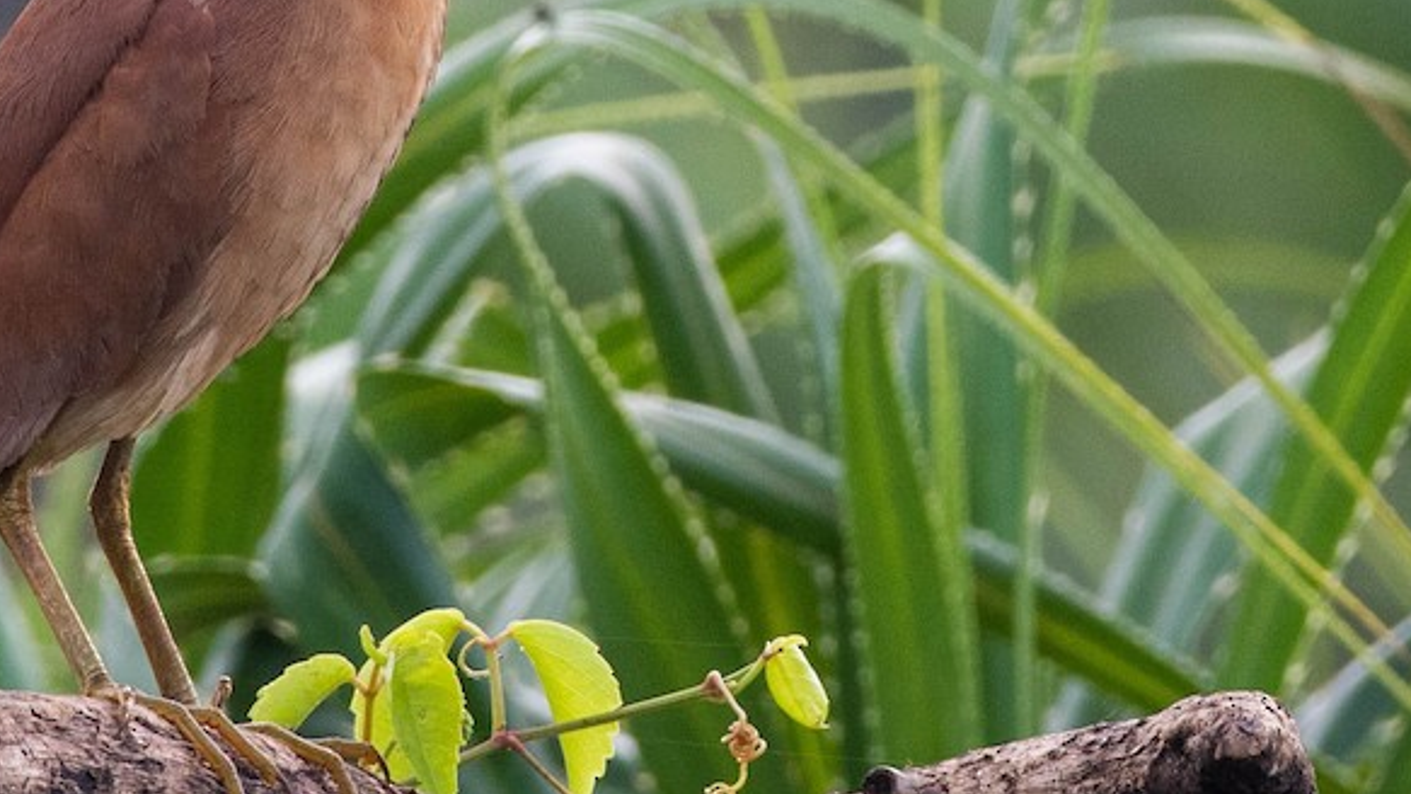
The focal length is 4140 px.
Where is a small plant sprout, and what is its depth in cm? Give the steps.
Pixel: (557, 671)
Edges: (255, 695), (826, 705)
Size in pixels = √((826 − 255)² + (705 − 695)²) = 571 px
Physical size ≈ 11.1 cm
Depth = focal length × physical size / size in pixels = 4140 × 11.1 / 571 = 80.5 cm
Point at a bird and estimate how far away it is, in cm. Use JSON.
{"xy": [177, 158], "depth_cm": 97.4}
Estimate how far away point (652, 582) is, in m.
1.092
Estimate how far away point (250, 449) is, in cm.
123.1
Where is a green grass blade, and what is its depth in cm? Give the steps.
Pixel: (778, 509)
Edges: (371, 369), (1204, 676)
Size in pixels = √((1204 − 371)² + (676 − 369)²) = 888 px
Physical size ≈ 23.9 cm
Depth = focal length × physical size / size in pixels = 4140 × 23.9 / 888 = 111.4 cm
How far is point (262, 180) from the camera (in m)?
0.972
